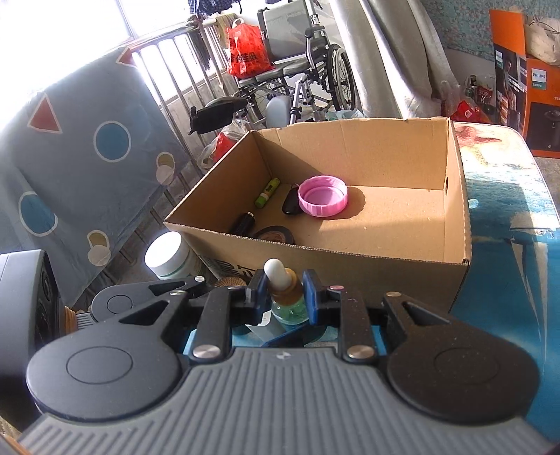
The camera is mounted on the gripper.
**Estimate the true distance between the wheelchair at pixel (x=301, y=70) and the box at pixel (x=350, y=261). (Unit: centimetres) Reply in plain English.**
Straight-line distance, the wheelchair at pixel (x=301, y=70) to the box at pixel (x=350, y=261): 130.2 centimetres.

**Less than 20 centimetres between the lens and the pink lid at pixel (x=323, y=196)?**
No

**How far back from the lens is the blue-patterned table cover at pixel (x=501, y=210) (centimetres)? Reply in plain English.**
From the viewpoint of this photo, the blue-patterned table cover at pixel (x=501, y=210) is 27.4 centimetres away.

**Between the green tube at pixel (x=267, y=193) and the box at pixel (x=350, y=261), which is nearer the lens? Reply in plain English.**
Between the box at pixel (x=350, y=261) and the green tube at pixel (x=267, y=193), the one more in the foreground is the box.

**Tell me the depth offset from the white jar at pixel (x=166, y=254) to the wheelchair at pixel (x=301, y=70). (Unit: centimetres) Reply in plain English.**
The difference in camera distance, the wheelchair at pixel (x=301, y=70) minus the white jar at pixel (x=166, y=254), is 96.3 centimetres.

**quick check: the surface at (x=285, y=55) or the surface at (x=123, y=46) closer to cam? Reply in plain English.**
In the depth comparison of the surface at (x=285, y=55) and the surface at (x=123, y=46), the closer one is the surface at (x=123, y=46).

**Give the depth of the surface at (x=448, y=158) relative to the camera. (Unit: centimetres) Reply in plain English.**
The distance from the camera to the surface at (x=448, y=158) is 28.7 centimetres.

